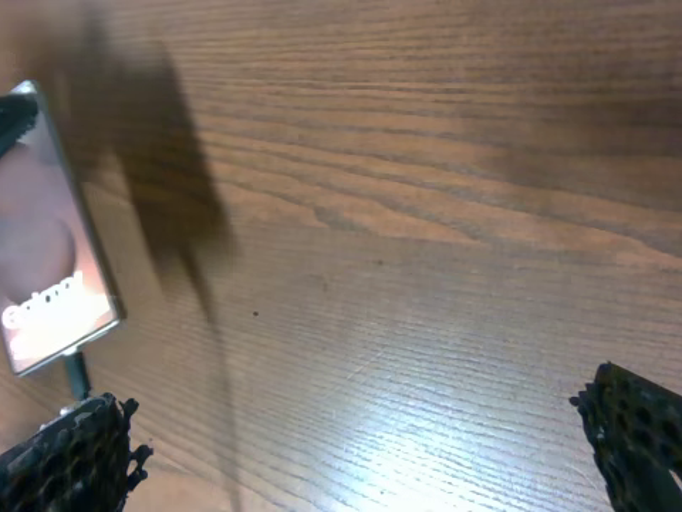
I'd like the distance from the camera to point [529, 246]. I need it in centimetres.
Roughly 23.8 centimetres.
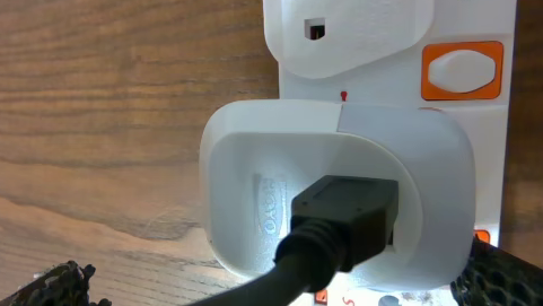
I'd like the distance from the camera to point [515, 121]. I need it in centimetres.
Roughly 12.1 centimetres.
